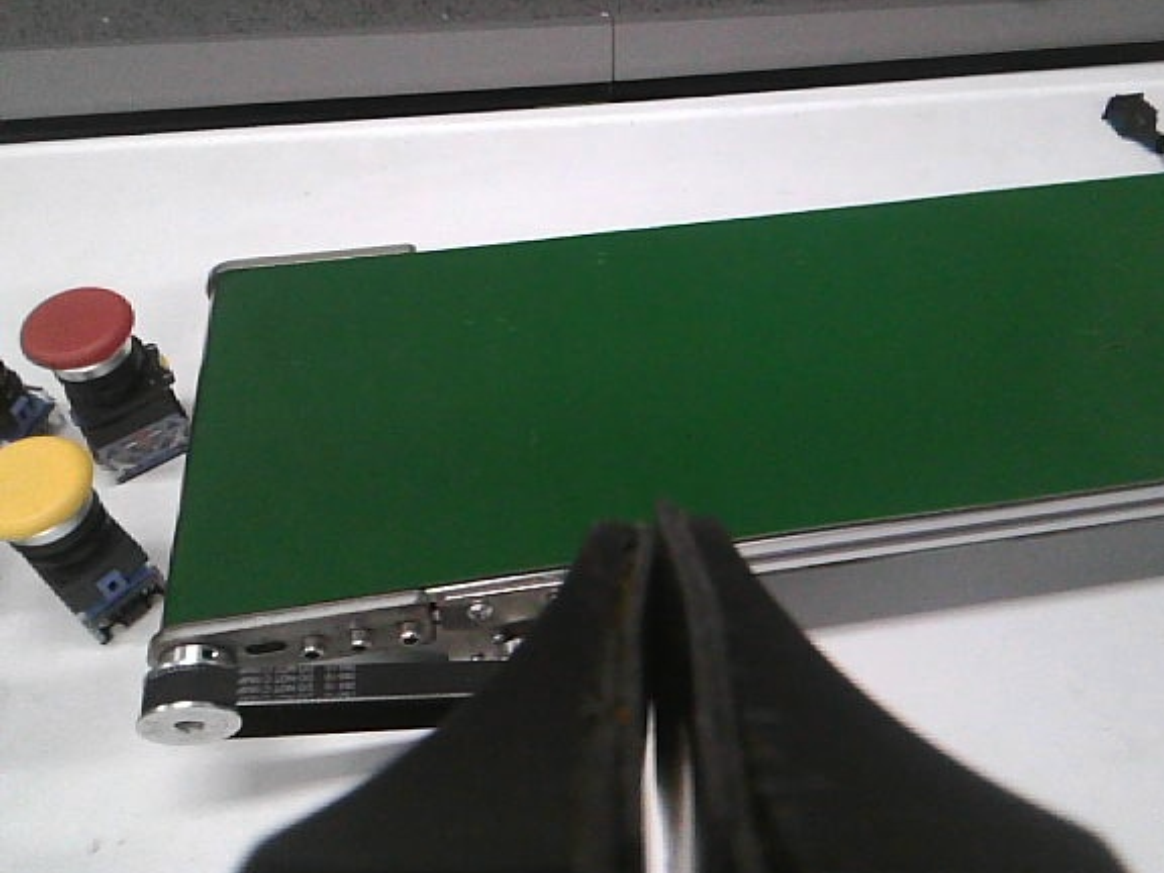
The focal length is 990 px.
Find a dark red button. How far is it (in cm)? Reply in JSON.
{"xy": [73, 330], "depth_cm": 36.0}
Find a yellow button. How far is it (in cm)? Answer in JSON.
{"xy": [47, 471], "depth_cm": 32.1}
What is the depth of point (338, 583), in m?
0.304
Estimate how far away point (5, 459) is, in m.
0.324
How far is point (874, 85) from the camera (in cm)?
59.5
